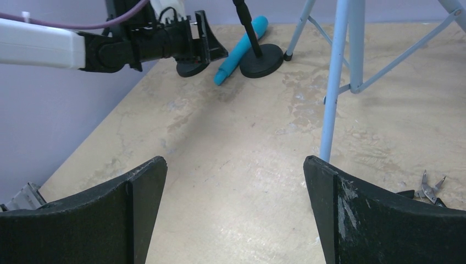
Someone behind the camera has a finger on the pliers at pixel x=427, y=192. Should I tell them to slide it right or left to reach the tripod leg at pixel x=305, y=13?
Answer: left
Suppose the pliers at pixel x=427, y=192 gets towed away from the tripod leg at pixel x=305, y=13. Which side of the pliers at pixel x=427, y=192 is at the back, left or right?
Answer: left
Sweeping upward from the bottom border of the picture, would the pliers at pixel x=427, y=192 be reached after the tripod leg at pixel x=305, y=13?
Answer: no
